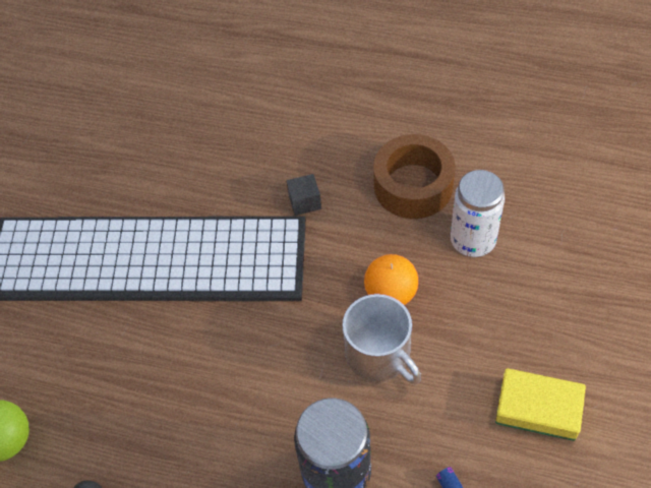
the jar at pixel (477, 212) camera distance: 117.1 centimeters
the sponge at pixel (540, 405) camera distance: 110.9 centimeters
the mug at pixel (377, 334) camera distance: 120.0 centimeters
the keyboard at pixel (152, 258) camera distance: 126.4 centimeters
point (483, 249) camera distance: 124.0 centimeters
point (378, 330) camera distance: 120.3 centimeters
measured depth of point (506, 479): 109.5 centimeters
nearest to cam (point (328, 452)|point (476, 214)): point (328, 452)
